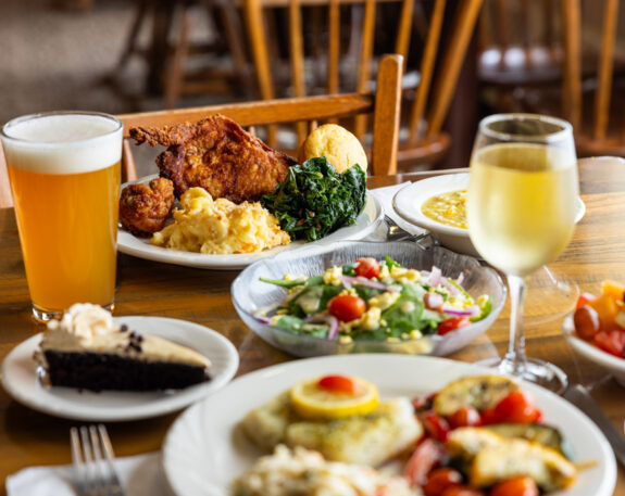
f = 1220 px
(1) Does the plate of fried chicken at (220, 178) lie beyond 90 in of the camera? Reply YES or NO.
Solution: NO
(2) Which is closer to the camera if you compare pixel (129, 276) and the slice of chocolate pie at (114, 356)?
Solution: It's the slice of chocolate pie at (114, 356).
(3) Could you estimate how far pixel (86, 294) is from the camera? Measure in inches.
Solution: Close to 36.8 in.
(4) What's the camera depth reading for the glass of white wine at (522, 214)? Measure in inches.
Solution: Roughly 31.5 in from the viewpoint.
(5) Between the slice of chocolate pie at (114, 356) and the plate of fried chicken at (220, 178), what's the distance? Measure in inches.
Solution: Straight line: 13.4 in.
